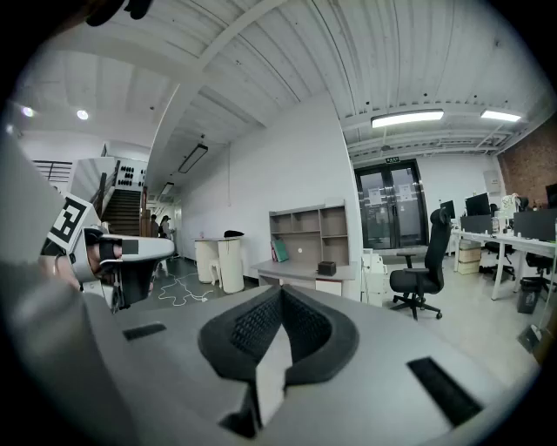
Behind the surface at (x=319, y=260), at a greater camera distance, sits the surface at (x=399, y=170), by 4.8 feet.
The scene depth at the surface at (x=250, y=221) is 6.4 feet.
Seen from the camera, the surface at (x=383, y=192) lies at a depth of 10.3 feet.
For the surface at (x=323, y=208) versus the surface at (x=237, y=173), closer to the camera is the surface at (x=323, y=208).
From the lens, the surface at (x=381, y=146) is about 7.4 feet away.
